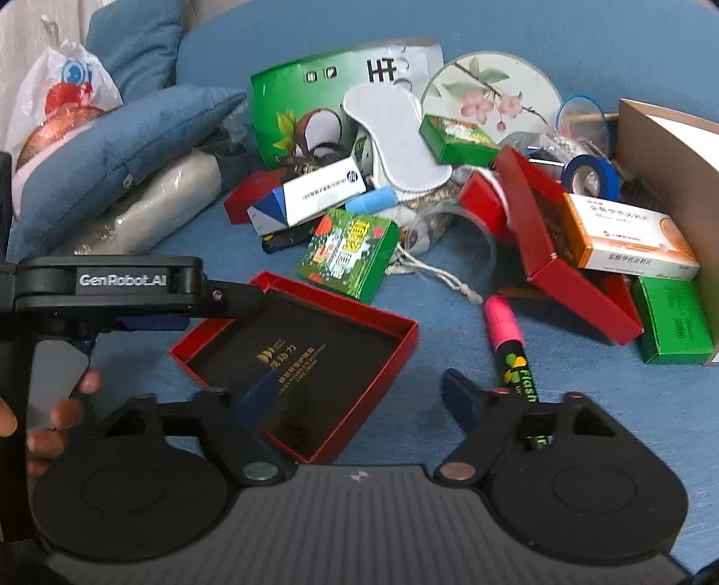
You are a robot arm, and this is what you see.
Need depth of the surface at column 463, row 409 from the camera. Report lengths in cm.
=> 10.5 cm
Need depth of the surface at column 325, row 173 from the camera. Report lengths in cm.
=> 25.4 cm
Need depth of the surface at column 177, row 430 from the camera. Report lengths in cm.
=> 7.2 cm
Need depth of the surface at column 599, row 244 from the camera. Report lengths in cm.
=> 17.5 cm
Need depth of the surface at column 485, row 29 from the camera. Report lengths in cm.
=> 31.0 cm
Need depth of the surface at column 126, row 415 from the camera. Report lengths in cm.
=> 6.5 cm
